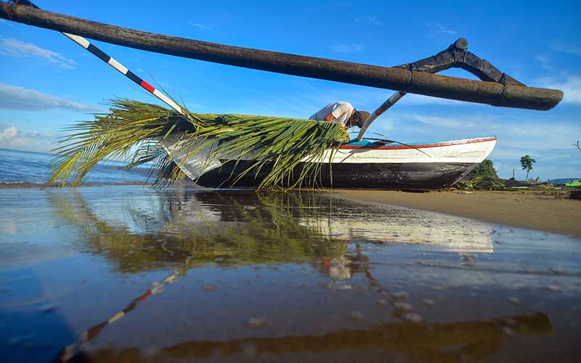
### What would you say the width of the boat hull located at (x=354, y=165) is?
0.61 metres

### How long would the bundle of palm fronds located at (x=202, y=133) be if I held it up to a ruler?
3.67 metres

